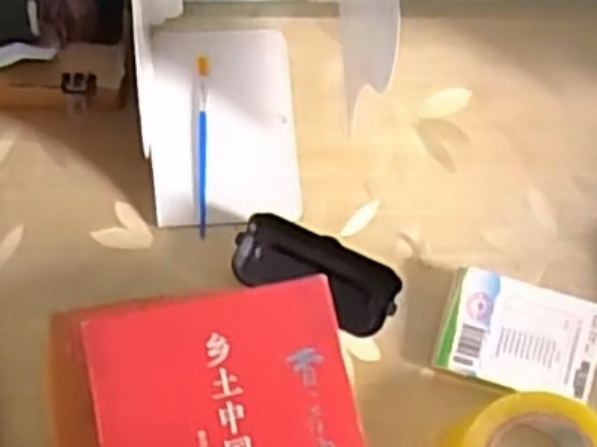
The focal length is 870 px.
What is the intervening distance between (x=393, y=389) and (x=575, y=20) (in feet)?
1.005

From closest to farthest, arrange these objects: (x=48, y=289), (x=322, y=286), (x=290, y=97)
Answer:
(x=322, y=286) → (x=48, y=289) → (x=290, y=97)

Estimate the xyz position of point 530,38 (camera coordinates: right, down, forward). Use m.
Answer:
(0.171, -0.137, 0.680)

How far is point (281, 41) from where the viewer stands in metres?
0.655

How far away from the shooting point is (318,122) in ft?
2.100

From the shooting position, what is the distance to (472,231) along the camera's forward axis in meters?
0.627

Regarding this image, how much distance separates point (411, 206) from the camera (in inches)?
24.71

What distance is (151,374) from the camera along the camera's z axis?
0.506 m

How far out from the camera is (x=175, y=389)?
1.654 feet

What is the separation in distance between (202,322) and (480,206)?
23.0cm

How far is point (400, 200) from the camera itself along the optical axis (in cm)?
62.8

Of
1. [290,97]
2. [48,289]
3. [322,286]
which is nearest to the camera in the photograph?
[322,286]

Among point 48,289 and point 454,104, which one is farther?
point 454,104

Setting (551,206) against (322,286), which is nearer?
(322,286)

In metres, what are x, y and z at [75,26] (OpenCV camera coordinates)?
(-0.131, -0.116, 0.511)

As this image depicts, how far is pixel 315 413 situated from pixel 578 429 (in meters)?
0.169

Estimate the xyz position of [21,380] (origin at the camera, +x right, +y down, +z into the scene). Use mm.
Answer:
(-189, 107, 573)

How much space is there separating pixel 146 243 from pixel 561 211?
29.5 cm

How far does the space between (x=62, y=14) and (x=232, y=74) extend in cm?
16.1

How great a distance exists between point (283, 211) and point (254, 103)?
86 millimetres

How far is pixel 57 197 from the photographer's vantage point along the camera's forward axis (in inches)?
23.51

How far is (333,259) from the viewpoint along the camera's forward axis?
58.7cm
